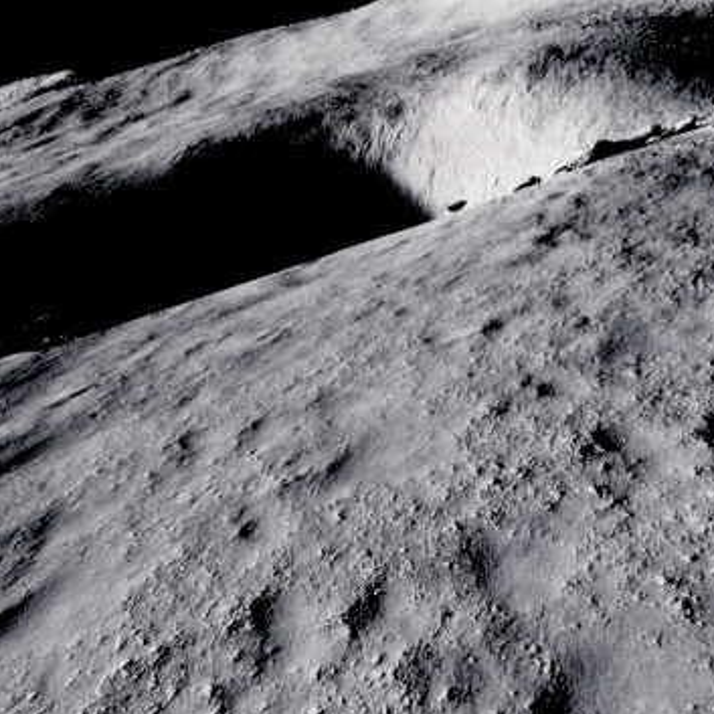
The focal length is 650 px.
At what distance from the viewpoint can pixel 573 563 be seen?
5.57 metres

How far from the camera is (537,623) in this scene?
5.07m

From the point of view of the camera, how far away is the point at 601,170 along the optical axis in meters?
18.1

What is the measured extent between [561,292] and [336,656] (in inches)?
298

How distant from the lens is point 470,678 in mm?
4746

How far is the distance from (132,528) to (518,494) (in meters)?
4.64

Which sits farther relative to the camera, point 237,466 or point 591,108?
point 591,108

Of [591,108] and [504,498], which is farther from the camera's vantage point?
[591,108]

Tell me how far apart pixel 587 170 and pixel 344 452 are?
46.2ft

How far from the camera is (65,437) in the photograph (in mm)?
10605

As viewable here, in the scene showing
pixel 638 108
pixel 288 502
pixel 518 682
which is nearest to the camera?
pixel 518 682

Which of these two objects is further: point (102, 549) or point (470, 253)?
point (470, 253)

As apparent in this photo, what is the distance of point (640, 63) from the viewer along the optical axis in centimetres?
7794

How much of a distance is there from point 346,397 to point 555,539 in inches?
167

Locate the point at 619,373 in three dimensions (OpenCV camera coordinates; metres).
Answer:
(3.31, 0.25, 8.22)

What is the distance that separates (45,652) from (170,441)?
382 centimetres

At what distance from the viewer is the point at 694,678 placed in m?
4.33

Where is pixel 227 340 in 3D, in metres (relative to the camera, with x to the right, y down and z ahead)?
(-2.53, -0.24, 12.78)

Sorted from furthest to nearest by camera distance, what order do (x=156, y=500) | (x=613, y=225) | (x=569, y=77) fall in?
(x=569, y=77), (x=613, y=225), (x=156, y=500)

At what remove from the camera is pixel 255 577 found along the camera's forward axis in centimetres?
640

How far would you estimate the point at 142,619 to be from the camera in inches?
245

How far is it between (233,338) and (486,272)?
5.02 meters

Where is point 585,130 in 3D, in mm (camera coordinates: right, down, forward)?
(24223, -23385, 73097)
